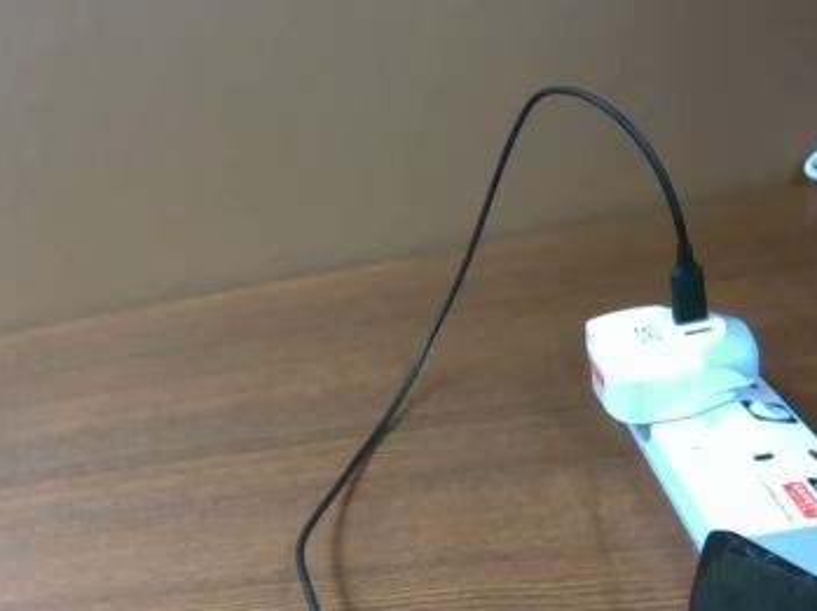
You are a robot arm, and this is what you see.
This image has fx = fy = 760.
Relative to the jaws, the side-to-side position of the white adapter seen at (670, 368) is fifteen centimetres to the right.
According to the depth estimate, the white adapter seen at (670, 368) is thirty-three centimetres from the camera.
